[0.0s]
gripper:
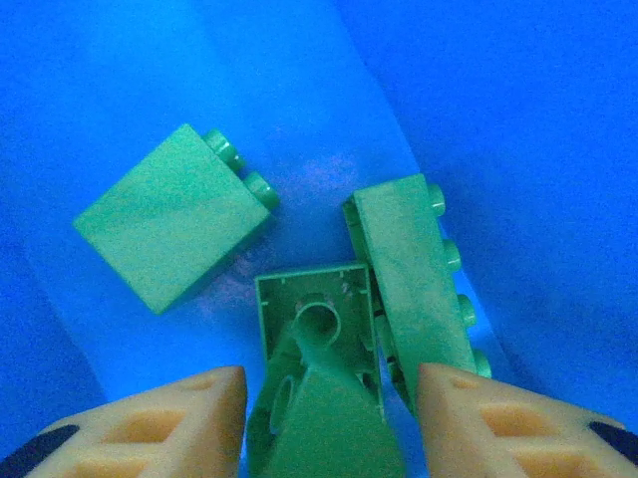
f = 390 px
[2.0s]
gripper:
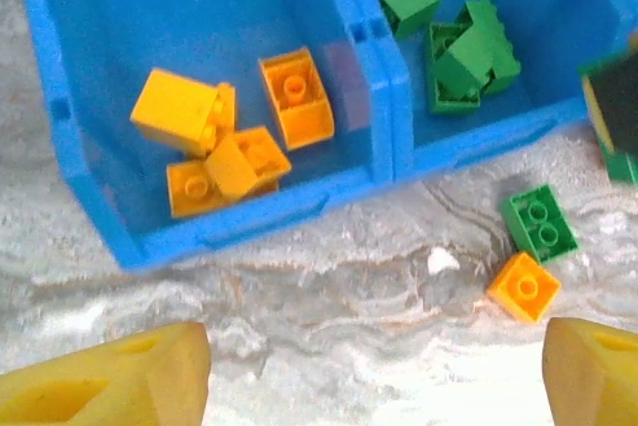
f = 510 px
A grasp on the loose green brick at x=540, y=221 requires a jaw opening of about 3.7 centimeters.
